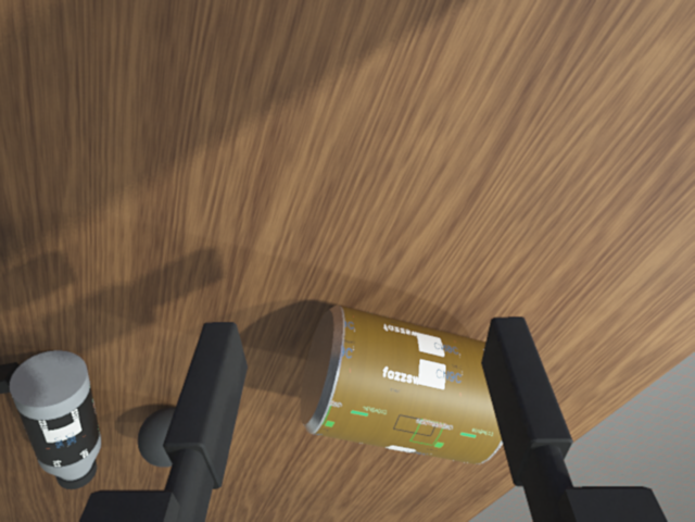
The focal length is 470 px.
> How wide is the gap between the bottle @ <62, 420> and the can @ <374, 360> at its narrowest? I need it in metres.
0.15
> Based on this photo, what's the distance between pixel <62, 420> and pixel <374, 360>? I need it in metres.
0.22
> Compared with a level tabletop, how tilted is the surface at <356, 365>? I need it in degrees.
60
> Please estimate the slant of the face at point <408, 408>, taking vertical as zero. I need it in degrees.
56
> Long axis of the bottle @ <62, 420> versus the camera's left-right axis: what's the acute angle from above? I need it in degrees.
77
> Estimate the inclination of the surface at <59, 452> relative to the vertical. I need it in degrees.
73
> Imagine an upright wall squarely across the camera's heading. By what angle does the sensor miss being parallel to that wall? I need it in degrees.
49
